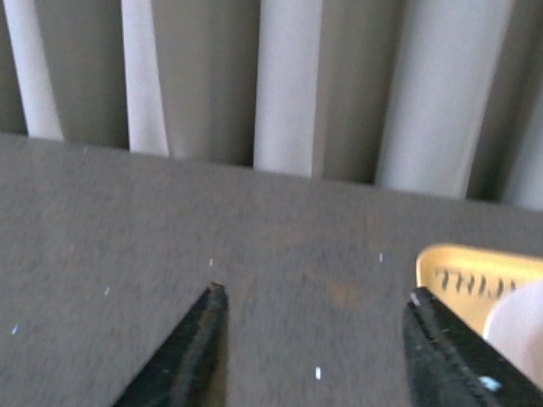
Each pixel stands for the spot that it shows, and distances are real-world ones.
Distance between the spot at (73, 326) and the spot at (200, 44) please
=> 27.0 cm.
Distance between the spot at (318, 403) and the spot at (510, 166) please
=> 34.4 cm.
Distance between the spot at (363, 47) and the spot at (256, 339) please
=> 28.7 cm.
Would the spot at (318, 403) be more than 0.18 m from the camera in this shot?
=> Yes.
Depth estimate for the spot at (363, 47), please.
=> 53.3 cm.
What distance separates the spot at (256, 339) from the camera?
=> 40.7 cm.
